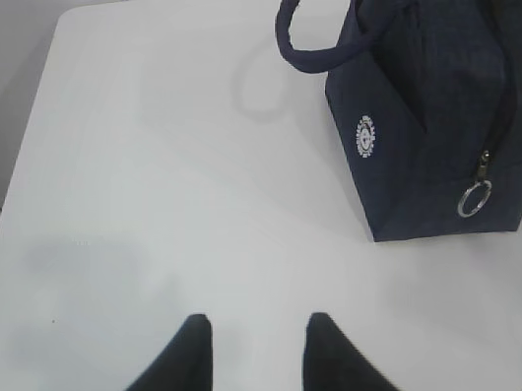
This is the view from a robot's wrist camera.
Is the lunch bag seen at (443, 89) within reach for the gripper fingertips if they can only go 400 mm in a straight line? Yes.
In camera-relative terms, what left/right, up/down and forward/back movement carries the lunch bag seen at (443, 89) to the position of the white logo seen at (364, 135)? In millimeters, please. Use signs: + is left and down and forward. (23, 10, 103)
